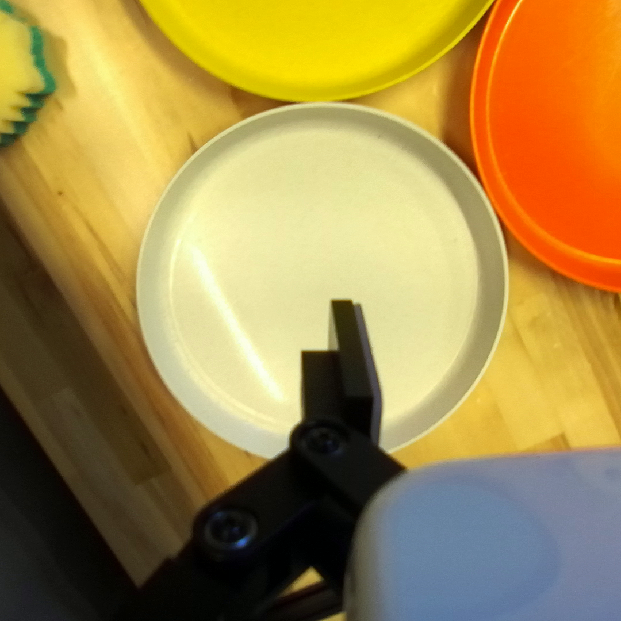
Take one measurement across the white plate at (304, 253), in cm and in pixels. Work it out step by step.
True span ≈ 25.2 cm
Edge pixels: (136, 289), (507, 268)
Span in pixels = sqrt((507 - 136)^2 + (289 - 268)^2) = 372 px
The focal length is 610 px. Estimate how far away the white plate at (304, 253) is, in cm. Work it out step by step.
Distance from the camera = focal length * true span / span in pixels = 610 * 25.2 / 372 = 41.3 cm
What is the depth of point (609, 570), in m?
0.064
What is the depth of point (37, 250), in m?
0.442
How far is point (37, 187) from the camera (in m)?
0.429
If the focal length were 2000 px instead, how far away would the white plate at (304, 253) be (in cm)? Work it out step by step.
Distance from the camera = focal length * true span / span in pixels = 2000 * 25.2 / 372 = 135.5 cm
